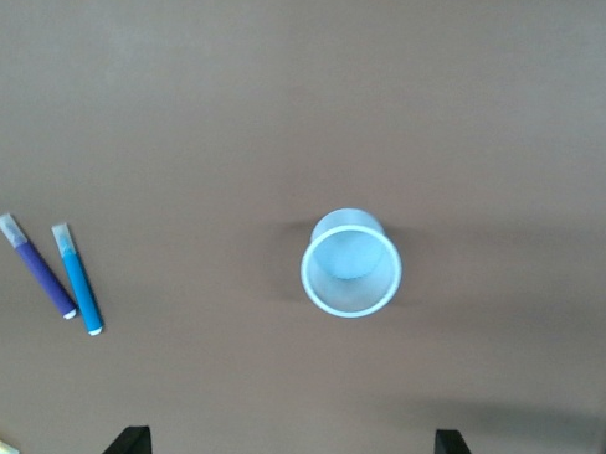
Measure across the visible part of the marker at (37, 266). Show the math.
Actual size: about 13.5 cm
Edge pixels: (1, 215), (73, 316)
Apparent size = sqrt((73 - 1)^2 + (316 - 215)^2) = 124 px
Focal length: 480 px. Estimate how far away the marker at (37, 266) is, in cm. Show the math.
Distance from the camera = focal length * actual size / apparent size = 480 * 13.5 / 124 = 52.3 cm
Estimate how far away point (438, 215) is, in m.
0.524
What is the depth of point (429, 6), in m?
0.462
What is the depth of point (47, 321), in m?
0.570
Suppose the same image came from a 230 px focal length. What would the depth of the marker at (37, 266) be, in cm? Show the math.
Distance from the camera = focal length * actual size / apparent size = 230 * 13.5 / 124 = 25.0 cm
